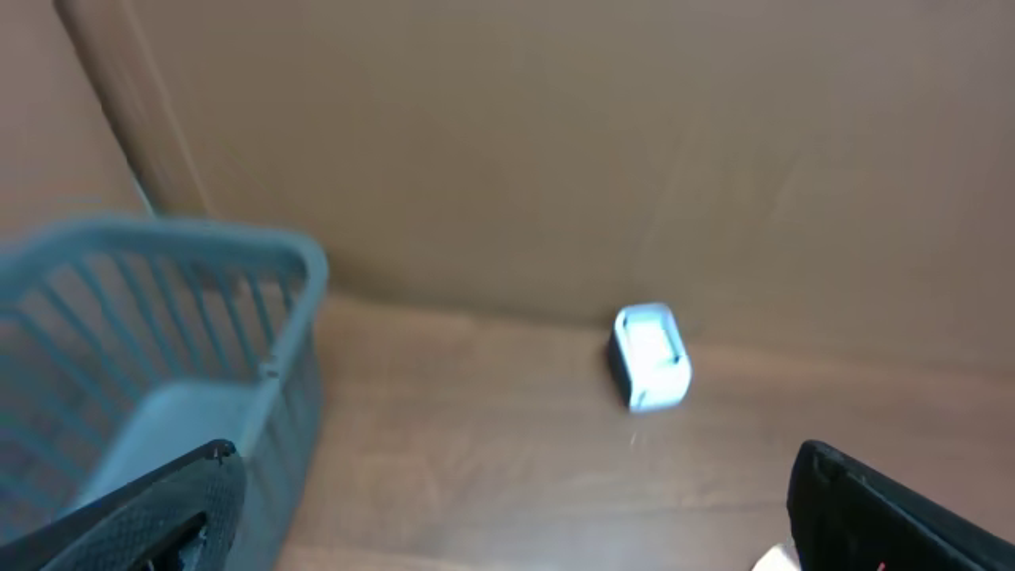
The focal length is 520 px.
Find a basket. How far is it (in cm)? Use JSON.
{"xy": [159, 365], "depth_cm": 66.7}
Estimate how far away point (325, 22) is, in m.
0.566
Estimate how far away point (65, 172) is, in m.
0.646
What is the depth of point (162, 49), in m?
0.608
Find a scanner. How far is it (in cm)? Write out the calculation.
Location: (651, 357)
Edge pixels: (628, 305), (665, 408)
Size in the image = √((665 - 628)² + (408 - 305)²) = 109 px
Actual size ≈ 15.5 cm
Distance = focal length × actual size / size in the image = 520 × 15.5 / 109 = 73.9 cm
